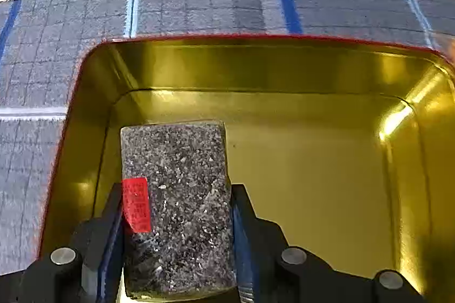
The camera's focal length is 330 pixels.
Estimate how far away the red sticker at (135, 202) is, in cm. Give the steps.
Actual size ≈ 1.8 cm
Opposite edges: (134, 177), (137, 232)
Size in pixels = √((137 − 134)² + (232 − 177)²) = 55 px
Depth = focal length × actual size ÷ size in pixels = 330 × 1.8 ÷ 55 = 10.8 cm
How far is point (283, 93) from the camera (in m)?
0.171
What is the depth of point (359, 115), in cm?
16.1
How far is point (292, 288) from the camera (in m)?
0.070
